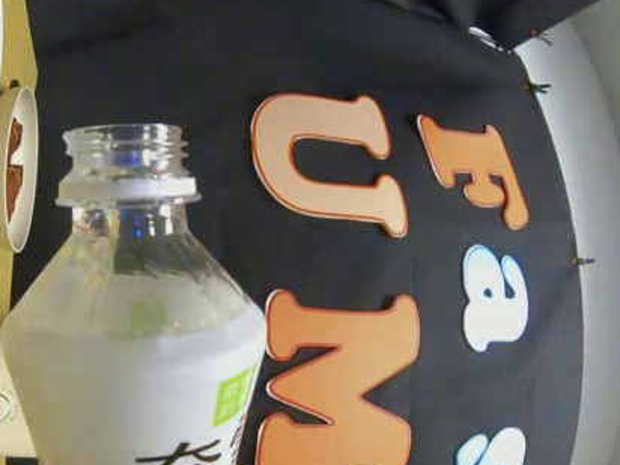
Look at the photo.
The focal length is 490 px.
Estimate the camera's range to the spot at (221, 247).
Approximately 654 mm.
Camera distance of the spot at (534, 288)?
Approximately 933 mm.
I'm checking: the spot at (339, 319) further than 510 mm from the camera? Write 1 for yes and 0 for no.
1
